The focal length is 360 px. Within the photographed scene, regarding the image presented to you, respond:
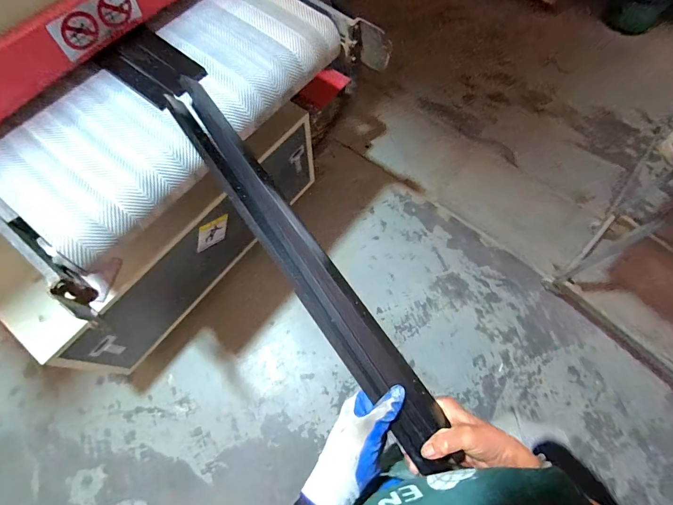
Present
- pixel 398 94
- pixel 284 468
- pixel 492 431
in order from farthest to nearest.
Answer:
pixel 398 94, pixel 284 468, pixel 492 431

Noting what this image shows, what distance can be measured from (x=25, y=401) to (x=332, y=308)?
5.321ft

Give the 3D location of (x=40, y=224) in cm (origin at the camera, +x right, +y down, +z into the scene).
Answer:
(-52.7, -4.9, 63.7)

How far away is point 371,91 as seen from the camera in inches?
70.18

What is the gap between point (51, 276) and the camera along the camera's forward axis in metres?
0.611

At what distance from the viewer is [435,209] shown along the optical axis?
1792 mm

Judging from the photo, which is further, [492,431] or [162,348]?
[162,348]

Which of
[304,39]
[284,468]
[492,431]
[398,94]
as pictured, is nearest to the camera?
[492,431]

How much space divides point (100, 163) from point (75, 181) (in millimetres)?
57

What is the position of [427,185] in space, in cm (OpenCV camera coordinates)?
(46.7, -34.4, 183.6)

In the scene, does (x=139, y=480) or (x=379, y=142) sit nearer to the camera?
(x=139, y=480)

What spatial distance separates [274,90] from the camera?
32.21 inches

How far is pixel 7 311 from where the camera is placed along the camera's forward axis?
0.945 meters

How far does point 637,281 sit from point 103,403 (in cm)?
242.0

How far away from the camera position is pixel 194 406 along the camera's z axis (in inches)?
55.04

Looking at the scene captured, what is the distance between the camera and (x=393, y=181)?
1.845 metres

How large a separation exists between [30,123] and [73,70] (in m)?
0.145

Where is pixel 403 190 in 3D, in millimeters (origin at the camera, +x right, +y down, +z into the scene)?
(339, -313, 1807)

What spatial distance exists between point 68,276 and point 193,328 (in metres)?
0.871

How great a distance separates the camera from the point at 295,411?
137.9cm

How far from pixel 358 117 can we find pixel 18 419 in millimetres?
1961

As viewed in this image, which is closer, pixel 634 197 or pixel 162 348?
pixel 162 348

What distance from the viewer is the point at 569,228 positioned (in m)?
1.725
